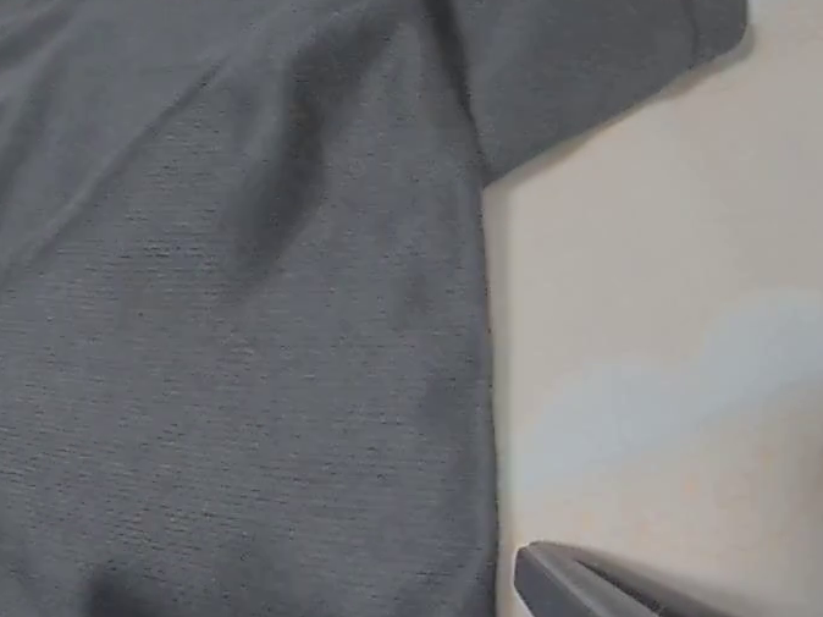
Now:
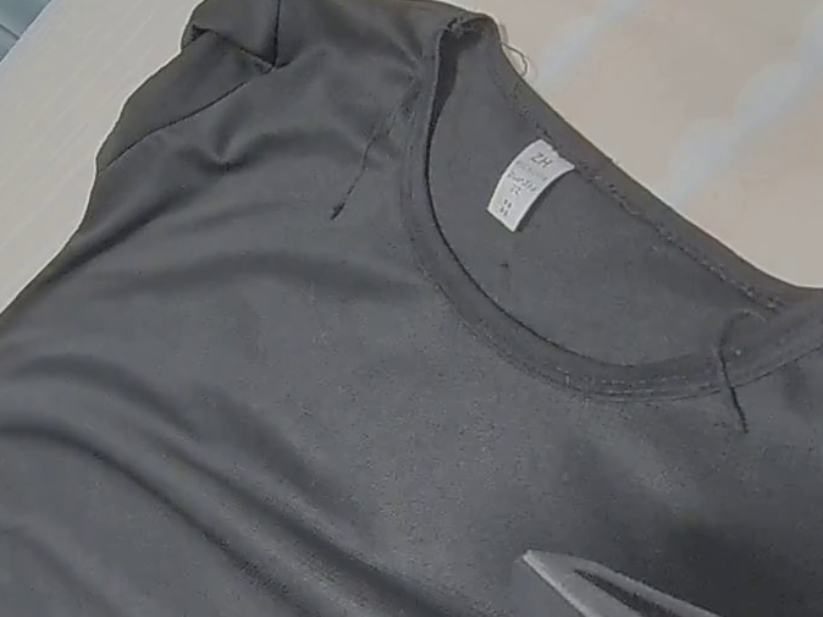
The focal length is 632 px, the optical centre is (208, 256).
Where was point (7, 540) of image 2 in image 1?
out of view
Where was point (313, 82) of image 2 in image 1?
out of view
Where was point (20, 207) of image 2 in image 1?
out of view
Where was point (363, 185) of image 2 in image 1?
out of view
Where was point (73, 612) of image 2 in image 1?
out of view
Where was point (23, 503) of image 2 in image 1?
out of view
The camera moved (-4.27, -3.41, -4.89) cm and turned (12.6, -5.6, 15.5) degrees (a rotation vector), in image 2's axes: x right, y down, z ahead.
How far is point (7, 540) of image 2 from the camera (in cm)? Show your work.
Match in image 1: out of view, so can't triangulate
Depth: about 34.2 cm
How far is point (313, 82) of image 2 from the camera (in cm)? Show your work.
Match in image 1: out of view, so can't triangulate
Depth: about 31.7 cm
